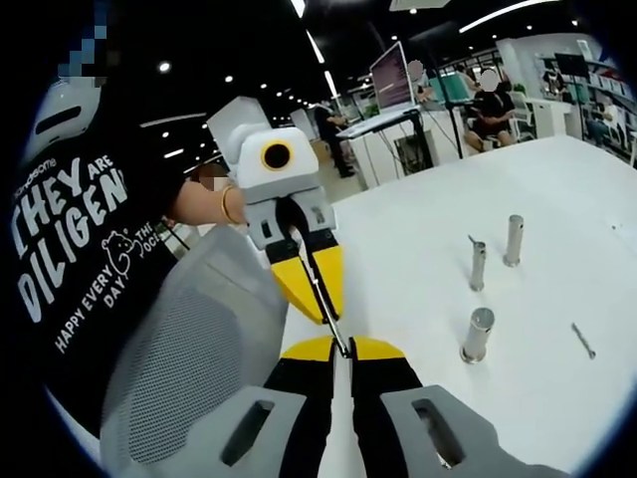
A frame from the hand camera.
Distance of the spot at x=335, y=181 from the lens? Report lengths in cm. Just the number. 366.9
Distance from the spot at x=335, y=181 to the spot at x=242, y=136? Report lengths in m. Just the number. 3.636
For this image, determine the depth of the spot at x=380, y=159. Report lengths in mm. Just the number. 1853
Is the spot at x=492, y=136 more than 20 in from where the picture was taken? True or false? True
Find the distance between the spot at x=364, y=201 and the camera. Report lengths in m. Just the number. 0.519
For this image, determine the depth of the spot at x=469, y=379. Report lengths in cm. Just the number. 12.8
